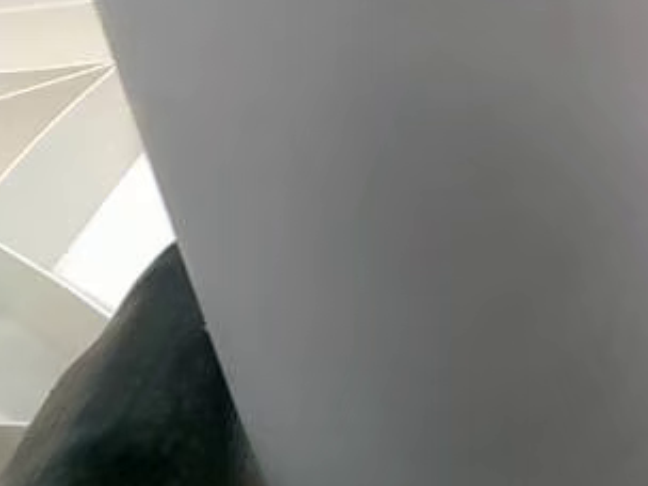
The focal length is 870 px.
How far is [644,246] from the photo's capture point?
0.059 metres

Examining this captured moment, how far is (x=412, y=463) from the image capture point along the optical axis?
2.54 inches

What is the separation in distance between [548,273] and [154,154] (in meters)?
0.029

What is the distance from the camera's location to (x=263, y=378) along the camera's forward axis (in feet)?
0.212

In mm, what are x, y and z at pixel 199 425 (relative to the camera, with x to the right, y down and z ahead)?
(-9, 13, 64)

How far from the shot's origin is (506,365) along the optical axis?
0.059m

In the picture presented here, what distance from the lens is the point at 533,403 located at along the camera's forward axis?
0.201ft

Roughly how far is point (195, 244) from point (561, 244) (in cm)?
2.5

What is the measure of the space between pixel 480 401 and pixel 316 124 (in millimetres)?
22

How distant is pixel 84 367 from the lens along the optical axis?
0.069 meters

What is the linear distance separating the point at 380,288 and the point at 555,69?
0.019 meters

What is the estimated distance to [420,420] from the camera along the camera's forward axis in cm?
6.2

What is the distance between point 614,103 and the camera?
0.188ft

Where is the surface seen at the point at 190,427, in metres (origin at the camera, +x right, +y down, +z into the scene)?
(-0.009, 0.013, 0.064)

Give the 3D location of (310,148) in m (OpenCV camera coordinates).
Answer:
(-0.001, -0.006, 0.058)

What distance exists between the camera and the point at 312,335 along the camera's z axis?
0.197ft
